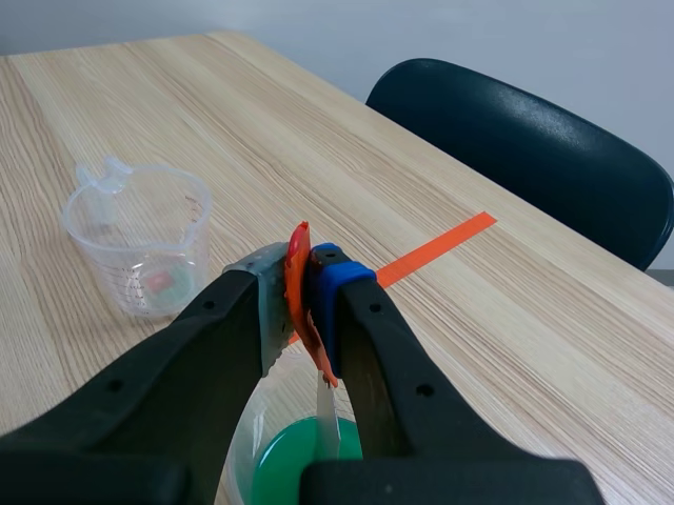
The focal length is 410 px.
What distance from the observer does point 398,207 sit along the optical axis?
0.45m

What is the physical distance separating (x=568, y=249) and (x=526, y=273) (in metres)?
0.07

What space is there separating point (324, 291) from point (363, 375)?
28mm

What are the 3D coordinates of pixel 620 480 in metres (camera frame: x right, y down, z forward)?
(0.182, 0.151, 0.267)

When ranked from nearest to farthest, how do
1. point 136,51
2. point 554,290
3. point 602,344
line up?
point 602,344 → point 554,290 → point 136,51

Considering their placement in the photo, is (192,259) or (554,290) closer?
(192,259)

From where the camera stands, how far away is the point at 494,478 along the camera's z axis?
0.04 m

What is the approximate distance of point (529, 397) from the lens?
30.2 cm

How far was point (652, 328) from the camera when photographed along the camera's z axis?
1.197 feet

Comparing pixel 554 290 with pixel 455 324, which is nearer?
pixel 455 324

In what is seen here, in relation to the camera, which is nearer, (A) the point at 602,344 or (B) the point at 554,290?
(A) the point at 602,344

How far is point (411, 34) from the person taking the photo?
0.82 metres

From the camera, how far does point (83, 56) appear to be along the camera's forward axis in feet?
2.13

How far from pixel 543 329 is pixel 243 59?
0.63 metres

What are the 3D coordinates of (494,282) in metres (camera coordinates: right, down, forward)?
(0.141, 0.030, 0.385)

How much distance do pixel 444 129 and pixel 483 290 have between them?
0.29 meters

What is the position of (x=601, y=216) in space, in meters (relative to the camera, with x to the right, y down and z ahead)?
(0.292, -0.039, 0.461)

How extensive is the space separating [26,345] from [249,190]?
237 mm

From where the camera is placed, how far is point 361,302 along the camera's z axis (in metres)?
0.09

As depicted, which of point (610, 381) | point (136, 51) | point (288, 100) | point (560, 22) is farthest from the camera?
point (560, 22)

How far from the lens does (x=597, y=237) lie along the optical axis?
0.46 m

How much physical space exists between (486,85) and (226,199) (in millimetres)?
380

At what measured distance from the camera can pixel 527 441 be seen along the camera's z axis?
0.911 feet
